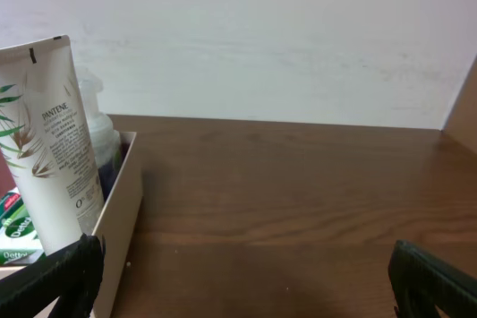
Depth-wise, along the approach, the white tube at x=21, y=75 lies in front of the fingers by 90 mm.
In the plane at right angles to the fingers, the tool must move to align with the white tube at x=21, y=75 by 124 mm left and 45 mm up.
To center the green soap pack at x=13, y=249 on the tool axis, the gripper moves 210 mm left and 114 mm down.
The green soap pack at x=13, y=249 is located 271 mm from the end effector's fingertips.
